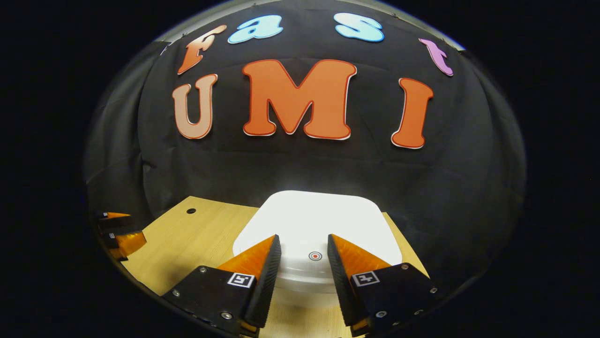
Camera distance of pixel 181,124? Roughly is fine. 48 cm.
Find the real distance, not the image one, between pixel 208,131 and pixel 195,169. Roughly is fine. 25 cm.
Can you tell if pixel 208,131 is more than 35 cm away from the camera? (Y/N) Y.
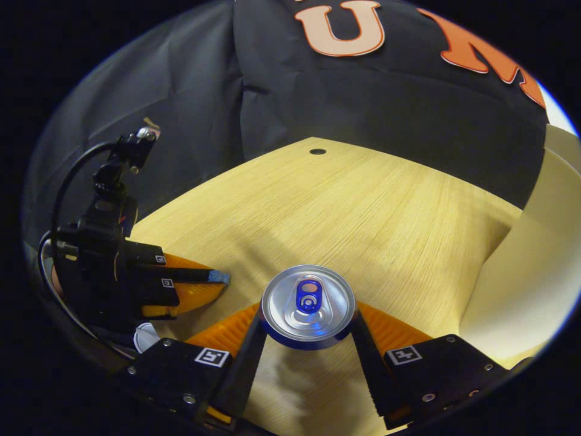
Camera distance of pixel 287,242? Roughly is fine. 29 cm.
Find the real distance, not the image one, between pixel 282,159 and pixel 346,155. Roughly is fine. 19 cm.
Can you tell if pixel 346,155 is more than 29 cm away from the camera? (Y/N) Y.
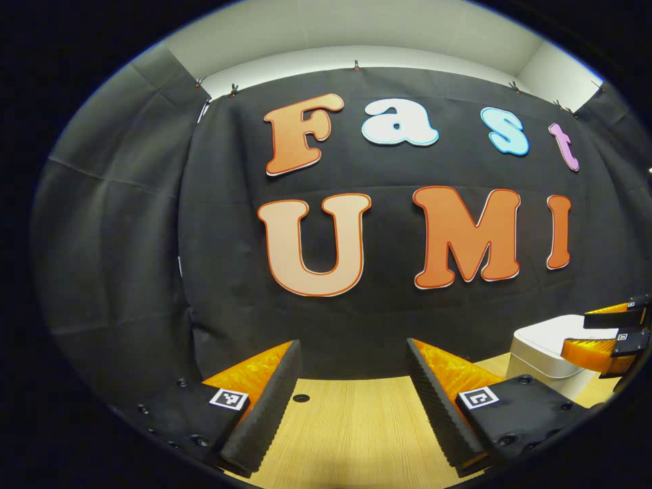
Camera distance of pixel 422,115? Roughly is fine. 47 cm.
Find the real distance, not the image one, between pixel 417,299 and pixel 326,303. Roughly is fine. 23 cm.
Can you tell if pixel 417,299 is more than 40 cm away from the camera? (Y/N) Y.
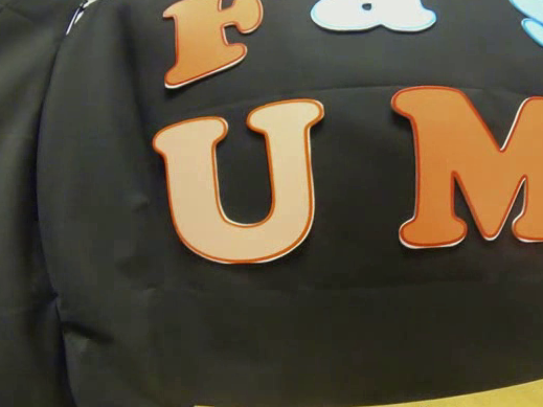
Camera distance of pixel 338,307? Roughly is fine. 53 cm.
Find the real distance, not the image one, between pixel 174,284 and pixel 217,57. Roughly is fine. 51 cm.
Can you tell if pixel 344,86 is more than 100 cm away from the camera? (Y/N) N.
